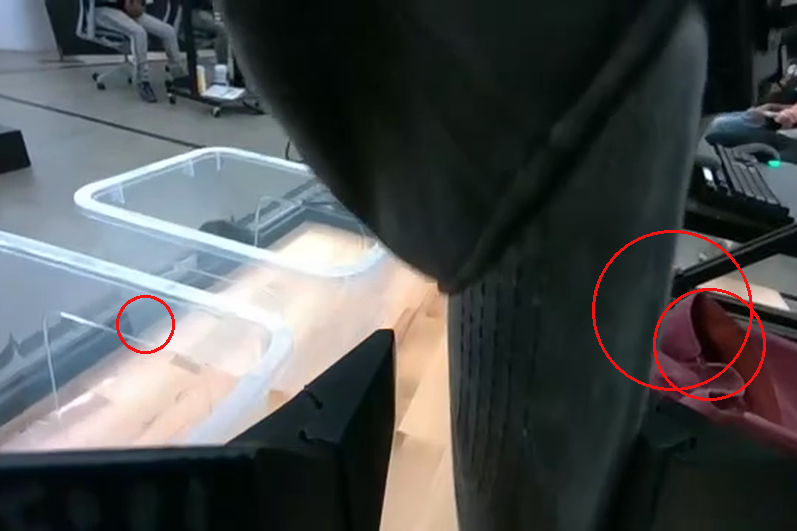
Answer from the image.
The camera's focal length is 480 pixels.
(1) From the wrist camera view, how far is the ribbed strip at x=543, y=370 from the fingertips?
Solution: 1.7 inches
